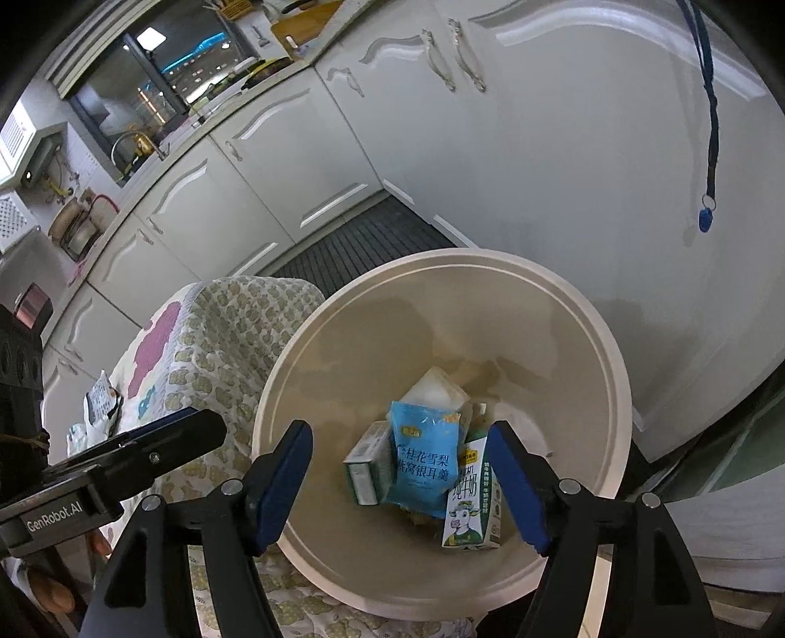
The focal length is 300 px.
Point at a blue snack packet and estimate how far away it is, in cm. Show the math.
Position in the image: (426, 433)
Opposite edges: (396, 459), (457, 461)
Span in pixels = √((457 − 396)² + (461 − 459)²) = 61 px
True span ≈ 6.3 cm
Distance = focal length × true span ÷ span in pixels = 300 × 6.3 ÷ 61 = 31.0 cm
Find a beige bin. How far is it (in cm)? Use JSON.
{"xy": [508, 329], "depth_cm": 26.2}
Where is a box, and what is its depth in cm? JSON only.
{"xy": [472, 521], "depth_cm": 24.6}
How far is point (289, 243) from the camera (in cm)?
125.5
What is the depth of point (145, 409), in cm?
20.1
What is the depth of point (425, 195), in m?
0.80
